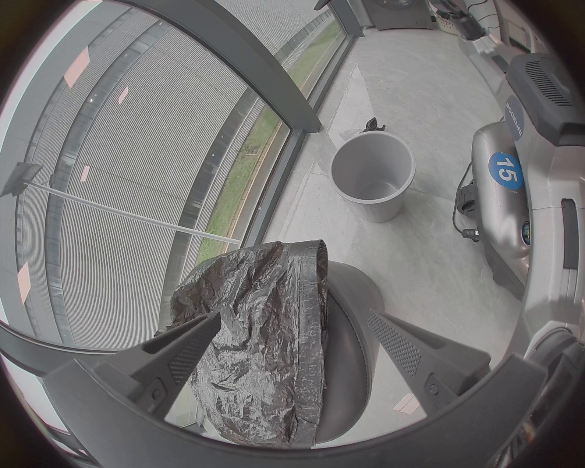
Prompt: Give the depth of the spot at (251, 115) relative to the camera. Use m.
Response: 0.610 m.

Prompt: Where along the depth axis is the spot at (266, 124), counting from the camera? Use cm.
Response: 68.8 cm.

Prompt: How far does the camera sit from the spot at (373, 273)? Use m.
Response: 0.505 m.

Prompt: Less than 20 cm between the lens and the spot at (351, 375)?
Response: Yes.

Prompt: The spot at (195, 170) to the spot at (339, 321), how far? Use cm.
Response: 65.3 cm.

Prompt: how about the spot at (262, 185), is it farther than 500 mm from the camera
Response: Yes.

